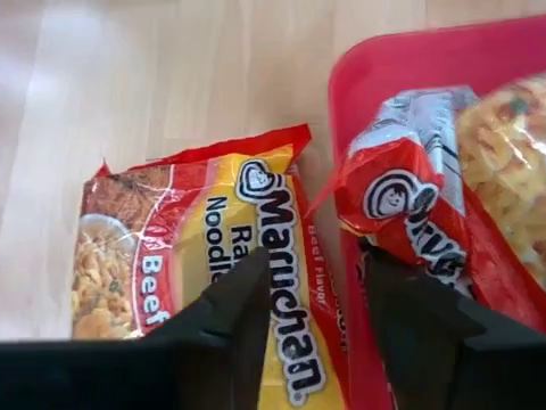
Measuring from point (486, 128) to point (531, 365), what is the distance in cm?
5.5

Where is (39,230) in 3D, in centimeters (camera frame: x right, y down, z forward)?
(-13.0, 1.4, 21.3)

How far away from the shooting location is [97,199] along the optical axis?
0.543 feet

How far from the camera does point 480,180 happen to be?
8.1 cm

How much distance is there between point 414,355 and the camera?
0.249 feet

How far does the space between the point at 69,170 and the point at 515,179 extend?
0.219m

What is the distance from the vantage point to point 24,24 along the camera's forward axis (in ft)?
0.810

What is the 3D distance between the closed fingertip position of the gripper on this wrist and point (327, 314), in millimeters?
46

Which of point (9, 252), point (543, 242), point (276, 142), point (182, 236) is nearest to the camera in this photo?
point (543, 242)

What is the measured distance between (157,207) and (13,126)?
0.142 meters

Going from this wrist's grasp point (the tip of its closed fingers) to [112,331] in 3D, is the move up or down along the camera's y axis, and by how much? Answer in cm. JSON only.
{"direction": "down", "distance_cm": 2.9}

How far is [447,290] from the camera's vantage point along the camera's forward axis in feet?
0.250

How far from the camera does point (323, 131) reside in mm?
189

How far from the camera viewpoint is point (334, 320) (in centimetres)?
14.7

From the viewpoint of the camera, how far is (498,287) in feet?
0.257

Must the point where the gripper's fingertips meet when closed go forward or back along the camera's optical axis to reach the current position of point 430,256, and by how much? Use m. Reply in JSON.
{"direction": "back", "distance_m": 0.024}

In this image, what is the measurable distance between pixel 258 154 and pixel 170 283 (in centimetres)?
6.6

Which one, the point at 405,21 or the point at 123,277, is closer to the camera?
the point at 123,277

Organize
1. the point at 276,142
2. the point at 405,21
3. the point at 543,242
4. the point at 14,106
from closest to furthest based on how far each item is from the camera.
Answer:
the point at 543,242
the point at 276,142
the point at 405,21
the point at 14,106

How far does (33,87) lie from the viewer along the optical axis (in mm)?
235

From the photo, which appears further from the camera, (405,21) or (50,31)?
(50,31)

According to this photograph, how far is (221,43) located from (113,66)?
67 millimetres

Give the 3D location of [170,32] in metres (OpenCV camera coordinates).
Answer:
(-0.060, -0.101, 0.221)

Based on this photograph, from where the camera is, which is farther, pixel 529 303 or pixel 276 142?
pixel 276 142

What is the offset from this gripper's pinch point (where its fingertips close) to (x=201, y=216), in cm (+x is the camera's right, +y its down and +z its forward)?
(-4.4, -1.4, 4.1)

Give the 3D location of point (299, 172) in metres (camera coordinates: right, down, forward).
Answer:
(0.014, -0.016, 0.187)

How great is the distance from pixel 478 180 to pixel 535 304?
2.8 cm
